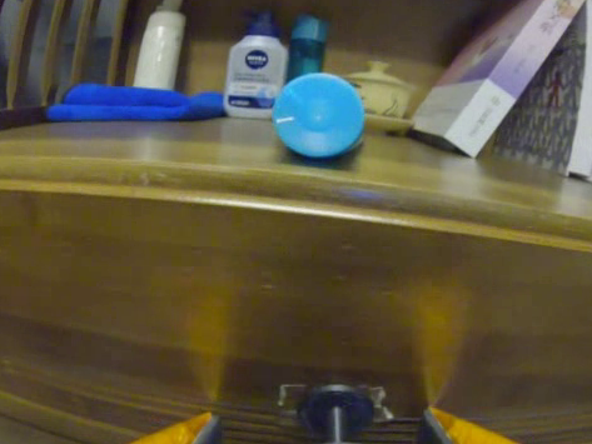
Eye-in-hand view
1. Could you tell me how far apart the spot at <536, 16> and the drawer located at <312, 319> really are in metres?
0.304 meters
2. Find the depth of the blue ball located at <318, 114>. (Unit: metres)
0.125 meters
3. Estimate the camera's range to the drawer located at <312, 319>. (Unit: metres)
0.111 meters
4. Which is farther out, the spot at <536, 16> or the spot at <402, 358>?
the spot at <536, 16>
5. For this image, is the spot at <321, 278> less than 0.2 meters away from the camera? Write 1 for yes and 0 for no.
1
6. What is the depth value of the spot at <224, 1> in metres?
0.397 meters
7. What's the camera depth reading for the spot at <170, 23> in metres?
0.370 meters
